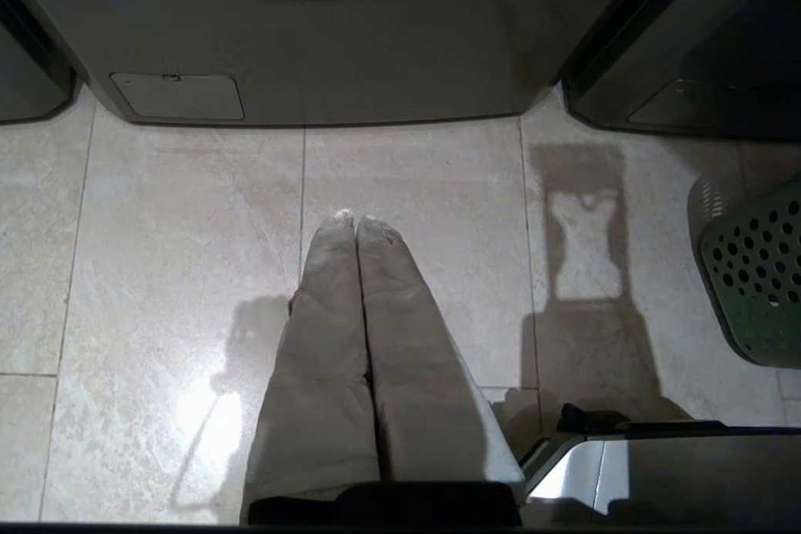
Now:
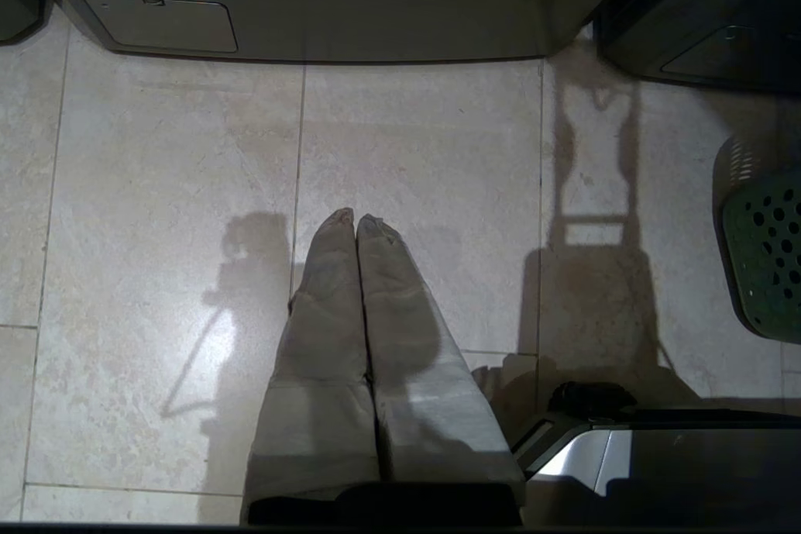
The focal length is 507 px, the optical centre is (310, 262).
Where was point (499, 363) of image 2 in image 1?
[501, 397]
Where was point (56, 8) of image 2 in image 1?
[84, 87]
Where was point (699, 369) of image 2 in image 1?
[699, 398]
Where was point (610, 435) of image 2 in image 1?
[604, 445]
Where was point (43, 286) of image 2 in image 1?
[64, 335]
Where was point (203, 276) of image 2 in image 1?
[214, 322]
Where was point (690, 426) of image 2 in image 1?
[681, 436]
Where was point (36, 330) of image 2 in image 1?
[55, 378]
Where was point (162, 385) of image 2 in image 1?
[175, 429]
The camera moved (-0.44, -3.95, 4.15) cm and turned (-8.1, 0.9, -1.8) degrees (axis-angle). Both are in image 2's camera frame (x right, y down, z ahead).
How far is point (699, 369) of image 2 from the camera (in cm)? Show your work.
Match in image 1: (699, 398)
Lens distortion: small
Without the rotation = (699, 398) rotated by (8.1, -0.9, 1.8) degrees = (673, 334)
Disparity in y = 334 - 369 = -35 px
Pixels from centre = 334 - 262 = 72 px
Depth = (focal length × move down - pixels from centre × move ahead) / disparity = (507 × (-3.95) - 72 × 4.15) / (-35) = (-2002.65 - 298.8) / (-35) = -2301.45 / (-35) = 65.8 cm
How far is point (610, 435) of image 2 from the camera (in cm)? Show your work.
Match in image 1: (604, 445)
Lens distortion: small
Without the rotation = (604, 445) rotated by (8.1, -0.9, 1.8) degrees = (577, 375)
Disparity in y = 375 - 435 = -60 px
Pixels from centre = 375 - 262 = 113 px
Depth = (focal length × move down - pixels from centre × move ahead) / disparity = (507 × (-3.95) - 113 × 4.15) / (-60) = (-2002.65 - 468.95) / (-60) = -2471.6 / (-60) = 41.2 cm
